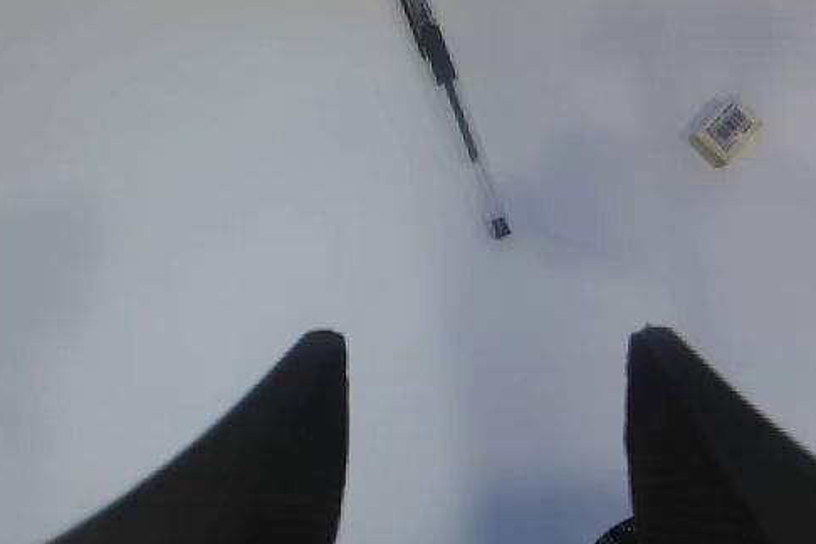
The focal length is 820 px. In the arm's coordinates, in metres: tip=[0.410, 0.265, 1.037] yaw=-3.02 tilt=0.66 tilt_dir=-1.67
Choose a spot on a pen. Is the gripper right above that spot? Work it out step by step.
Pen: at (449, 89)
Where the gripper would land: (381, 394)
Error right in the image ~ 0.026 m
Error up in the image ~ 0.149 m
Image right, in the arm's axes = (cos(yaw), sin(yaw)) = (cos(-3.02), sin(-3.02)) = (-0.993, -0.121)
Image up, in the arm's axes = (-sin(yaw), cos(yaw)) = (0.121, -0.993)
Move = error right * image right + error up * image up = 0.026 * (-0.993, -0.121) + 0.149 * (0.121, -0.993) = (-0.008, -0.151) m
New position = tip + move = (0.410, 0.265) + (-0.008, -0.151) = (0.402, 0.114) m
Length of the move = sqrt((-0.008)**2 + (-0.151)**2) = 0.151 m
Lined up (within 0.02 m)? 0.151 >= 0.02, so no
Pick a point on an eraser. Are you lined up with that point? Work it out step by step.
Eraser: at (726, 130)
Where the gripper would land: (381, 394)
Error right in the image ~ 0.169 m
Error up in the image ~ 0.133 m
Image right, in the arm's axes = (cos(yaw), sin(yaw)) = (cos(-3.02), sin(-3.02)) = (-0.993, -0.121)
Image up, in the arm's axes = (-sin(yaw), cos(yaw)) = (0.121, -0.993)
Move = error right * image right + error up * image up = 0.169 * (-0.993, -0.121) + 0.133 * (0.121, -0.993) = (-0.152, -0.153) m
New position = tip + move = (0.410, 0.265) + (-0.152, -0.153) = (0.258, 0.112) m
Length of the move = sqrt((-0.152)**2 + (-0.153)**2) = 0.216 m
Lined up (within 0.02 m)? 0.216 >= 0.02, so no
